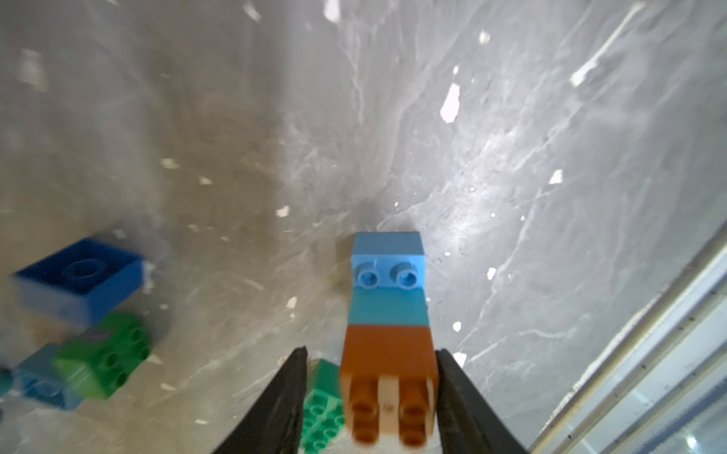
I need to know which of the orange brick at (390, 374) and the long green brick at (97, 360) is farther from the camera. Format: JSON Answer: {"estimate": "long green brick"}
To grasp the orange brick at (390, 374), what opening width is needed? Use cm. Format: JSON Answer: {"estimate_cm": 3.1}
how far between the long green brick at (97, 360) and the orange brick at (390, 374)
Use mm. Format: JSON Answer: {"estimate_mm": 170}
